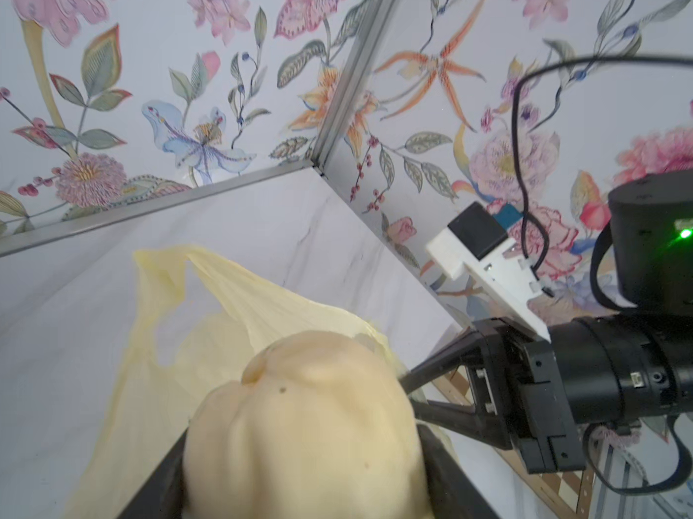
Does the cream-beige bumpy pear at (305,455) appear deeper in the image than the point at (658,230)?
no
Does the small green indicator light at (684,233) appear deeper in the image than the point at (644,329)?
no
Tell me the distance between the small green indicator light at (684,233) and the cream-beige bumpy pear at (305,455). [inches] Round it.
Close to 8 inches.
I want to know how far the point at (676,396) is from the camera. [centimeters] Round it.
The depth is 19 centimeters.
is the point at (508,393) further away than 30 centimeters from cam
no
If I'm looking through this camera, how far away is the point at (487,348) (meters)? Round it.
Roughly 0.22 meters from the viewpoint.
